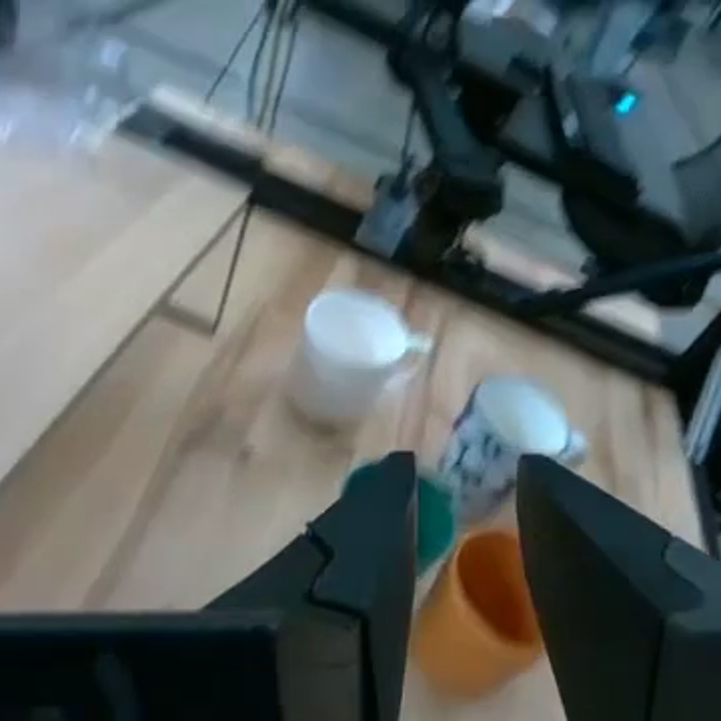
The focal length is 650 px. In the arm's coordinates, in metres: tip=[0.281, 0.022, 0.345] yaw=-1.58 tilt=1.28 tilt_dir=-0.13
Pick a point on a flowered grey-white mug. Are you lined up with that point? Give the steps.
Flowered grey-white mug: at (509, 433)
Going straight down, the gripper lands: below the image
Error right in the image ≈ 0.172 m
Error up in the image ≈ 0.311 m
Image right, in the arm's axes = (cos(yaw), sin(yaw)) = (cos(-1.58), sin(-1.58)) = (-0.009, -1.000)
Image up, in the arm's axes = (-sin(yaw), cos(yaw)) = (1.000, -0.009)
Move = error right × image right + error up × image up = 0.172 × (-0.009, -1.000) + 0.311 × (1.000, -0.009) = (0.309, -0.175) m
Target = tip + move = (0.281, 0.022) + (0.309, -0.175) = (0.590, -0.153) m
Distance to move = √(0.309² + (-0.175)²) = 0.355 m
Lined up (within 0.02 m)? 0.355 ≥ 0.02, so no
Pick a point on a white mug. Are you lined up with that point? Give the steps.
White mug: at (347, 359)
Going straight down, the gripper lands: below the image
Error right in the image ≈ 0.033 m
Error up in the image ≈ 0.360 m
Image right, in the arm's axes = (cos(yaw), sin(yaw)) = (cos(-1.58), sin(-1.58)) = (-0.009, -1.000)
Image up, in the arm's axes = (-sin(yaw), cos(yaw)) = (1.000, -0.009)
Move = error right × image right + error up × image up = 0.033 × (-0.009, -1.000) + 0.360 × (1.000, -0.009) = (0.360, -0.036) m
Target = tip + move = (0.281, 0.022) + (0.360, -0.036) = (0.641, -0.014) m
Distance to move = √(0.360² + (-0.036)²) = 0.362 m
Lined up (within 0.02 m)? 0.362 ≥ 0.02, so no
